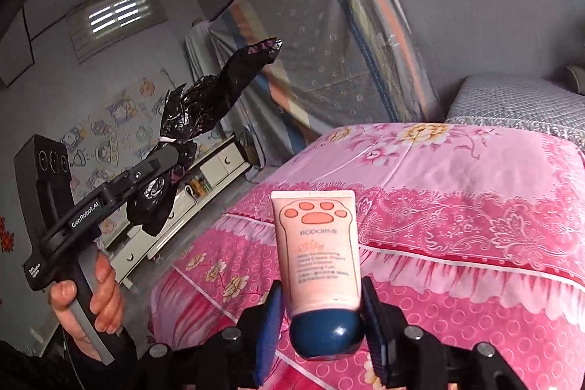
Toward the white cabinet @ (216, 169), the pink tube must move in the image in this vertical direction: up.
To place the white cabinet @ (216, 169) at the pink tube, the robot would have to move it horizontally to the right in the image.
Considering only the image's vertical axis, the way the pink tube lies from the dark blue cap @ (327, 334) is up.
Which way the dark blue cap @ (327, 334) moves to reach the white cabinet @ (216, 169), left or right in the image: left.
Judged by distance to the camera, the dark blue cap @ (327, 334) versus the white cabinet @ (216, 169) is closer.
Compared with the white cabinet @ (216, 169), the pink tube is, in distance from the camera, closer.
